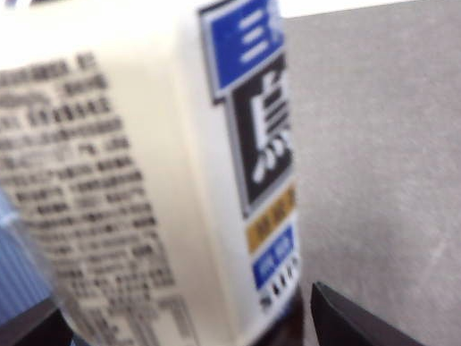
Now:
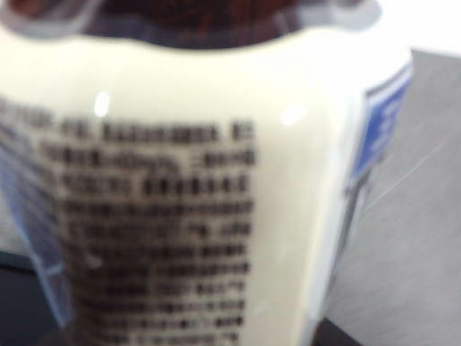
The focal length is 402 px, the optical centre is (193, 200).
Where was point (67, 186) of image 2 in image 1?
moved
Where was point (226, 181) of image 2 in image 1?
moved
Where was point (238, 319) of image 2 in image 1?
moved
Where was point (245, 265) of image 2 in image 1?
moved
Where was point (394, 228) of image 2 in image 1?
out of view
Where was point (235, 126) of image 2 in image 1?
moved
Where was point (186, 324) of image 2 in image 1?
moved
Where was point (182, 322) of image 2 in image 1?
moved
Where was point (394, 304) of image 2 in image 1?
out of view
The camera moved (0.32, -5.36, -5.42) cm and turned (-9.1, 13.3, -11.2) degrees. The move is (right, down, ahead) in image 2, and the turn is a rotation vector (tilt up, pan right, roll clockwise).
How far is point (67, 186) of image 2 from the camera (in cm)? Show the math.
In image 1: it moved, so can't triangulate
Estimated depth: about 5.8 cm
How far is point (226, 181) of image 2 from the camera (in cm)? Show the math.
In image 1: it moved, so can't triangulate
Estimated depth: about 5.4 cm
